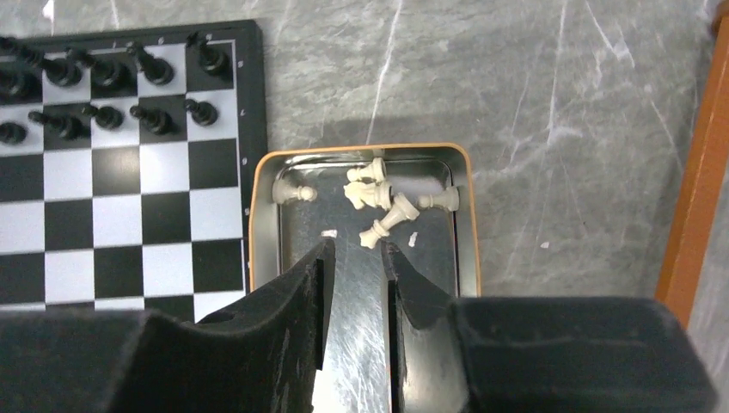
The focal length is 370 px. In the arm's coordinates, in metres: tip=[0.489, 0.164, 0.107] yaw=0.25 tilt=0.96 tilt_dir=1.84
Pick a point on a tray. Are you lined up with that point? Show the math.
Tray: at (429, 167)
Where the gripper would land if lowered vertically: (367, 246)
Error right in the image ≈ 0.041 m
Error up in the image ≈ 0.051 m
Image right, in the arm's axes = (cos(yaw), sin(yaw)) = (cos(0.25), sin(0.25)) = (0.969, 0.247)
Image up, in the arm's axes = (-sin(yaw), cos(yaw)) = (-0.247, 0.969)
Move = error right · image right + error up · image up = 0.041 · (0.969, 0.247) + 0.051 · (-0.247, 0.969) = (0.027, 0.060) m
Goal = tip + move = (0.489, 0.164) + (0.027, 0.060) = (0.516, 0.224) m
Distance to move = √(0.027² + 0.060²) = 0.066 m
Lined up (within 0.02 m)? 0.066 ≥ 0.02, so no
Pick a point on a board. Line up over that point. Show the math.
Board: at (125, 200)
Where the gripper would land if lowered vertically: (367, 246)
Error right in the image ≈ -0.153 m
Error up in the image ≈ 0.030 m
Image right, in the arm's axes = (cos(yaw), sin(yaw)) = (cos(0.25), sin(0.25)) = (0.969, 0.247)
Image up, in the arm's axes = (-sin(yaw), cos(yaw)) = (-0.247, 0.969)
Move = error right · image right + error up · image up = -0.153 · (0.969, 0.247) + 0.030 · (-0.247, 0.969) = (-0.156, -0.009) m
Goal = tip + move = (0.489, 0.164) + (-0.156, -0.009) = (0.333, 0.155) m
Distance to move = √((-0.156)² + (-0.009)²) = 0.156 m
Lined up before moving (within 0.02 m)? 0.156 ≥ 0.02, so no
